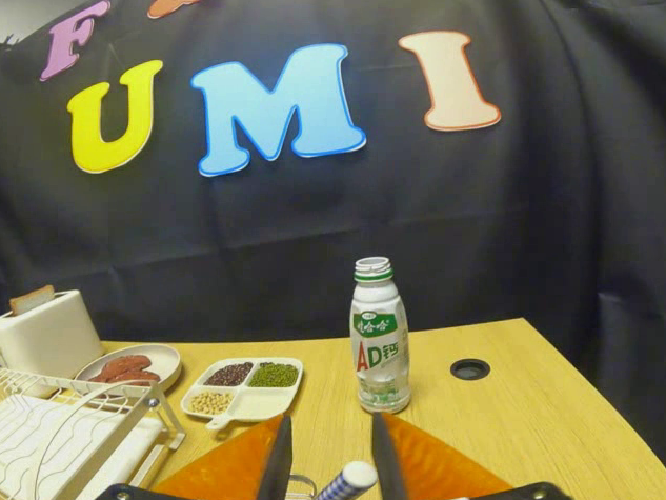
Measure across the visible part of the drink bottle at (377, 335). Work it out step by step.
Real size ~ 5.9 cm
Endpoints: (350, 337), (407, 333)
Size in the image = sqrt((407 - 350)**2 + (337 - 333)**2) = 57 px
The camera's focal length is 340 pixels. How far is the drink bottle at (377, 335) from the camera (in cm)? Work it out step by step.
Depth = focal length * real size / size in the image = 340 * 5.9 / 57 = 35.2 cm
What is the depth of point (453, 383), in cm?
42.5
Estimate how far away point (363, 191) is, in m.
0.659
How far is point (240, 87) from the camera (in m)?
0.614
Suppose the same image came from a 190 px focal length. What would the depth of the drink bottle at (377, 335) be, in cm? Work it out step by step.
Depth = focal length * real size / size in the image = 190 * 5.9 / 57 = 19.7 cm
